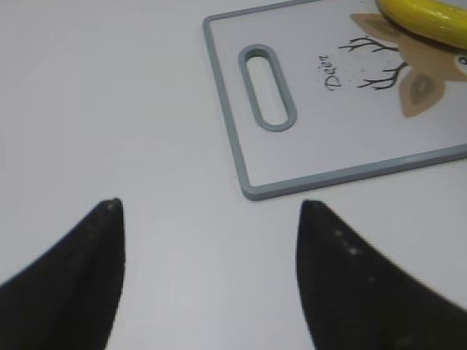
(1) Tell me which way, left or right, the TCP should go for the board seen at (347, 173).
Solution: Right.
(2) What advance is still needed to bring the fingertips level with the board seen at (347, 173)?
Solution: 0.242 meters.
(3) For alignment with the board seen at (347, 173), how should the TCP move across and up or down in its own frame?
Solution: 0.119 meters right, 0.110 meters down.
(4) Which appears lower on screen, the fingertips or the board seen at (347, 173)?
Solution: The fingertips.
